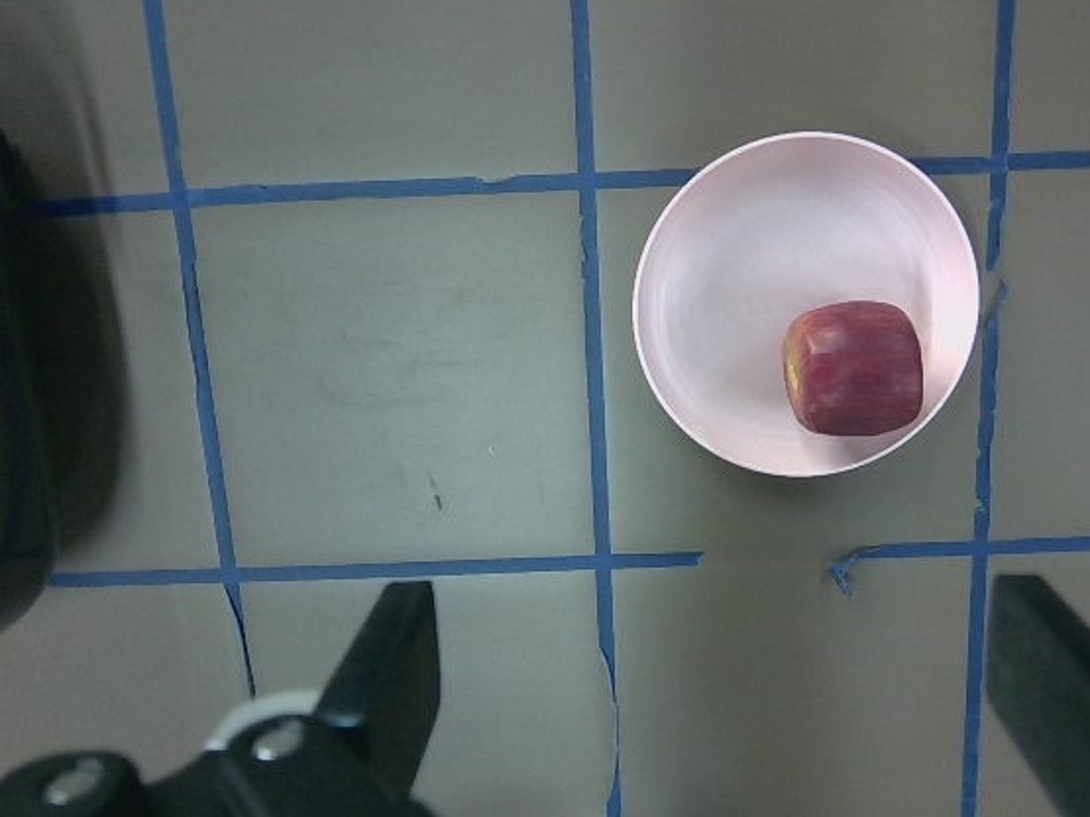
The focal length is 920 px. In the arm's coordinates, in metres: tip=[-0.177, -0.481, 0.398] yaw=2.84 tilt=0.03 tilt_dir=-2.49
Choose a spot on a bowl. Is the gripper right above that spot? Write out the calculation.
Bowl: pixel (800, 222)
Spot straight below the gripper: (668, 324)
Offset right in the image ≈ 0.077 m
Offset up in the image ≈ 0.058 m
Image right, in the arm's axes = (cos(yaw), sin(yaw)) = (cos(2.84), sin(2.84)) = (-0.955, 0.297)
Image up, in the arm's axes = (-sin(yaw), cos(yaw)) = (-0.297, -0.955)
Move = offset right * image right + offset up * image up = 0.077 * (-0.955, 0.297) + 0.058 * (-0.297, -0.955) = (-0.091, -0.033) m
Goal = tip + move = (-0.177, -0.481) + (-0.091, -0.033) = (-0.268, -0.514) m
Length of the move = sqrt((-0.091)^2 + (-0.033)^2) = 0.097 m
Lined up (within 0.02 m)? 0.097 >= 0.02, so no
